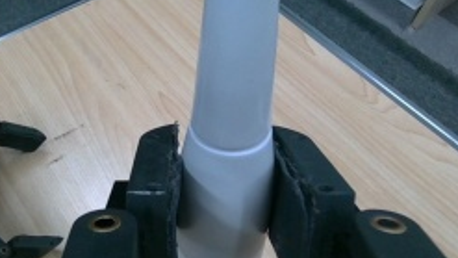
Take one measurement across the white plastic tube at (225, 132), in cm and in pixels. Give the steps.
Physical size ≈ 1.7 cm
Endpoints: (187, 130), (269, 136)
Apparent size = √((269 - 187)² + (136 - 130)²) = 82 px
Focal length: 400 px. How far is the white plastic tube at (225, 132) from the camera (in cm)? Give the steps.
Distance = focal length × physical size / apparent size = 400 × 1.7 / 82 = 8.3 cm
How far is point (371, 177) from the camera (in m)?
0.356
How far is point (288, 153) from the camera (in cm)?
9.1
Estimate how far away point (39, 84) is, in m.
0.399
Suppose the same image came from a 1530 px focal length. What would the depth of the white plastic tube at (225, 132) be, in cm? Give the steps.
Distance = focal length × physical size / apparent size = 1530 × 1.7 / 82 = 31.7 cm
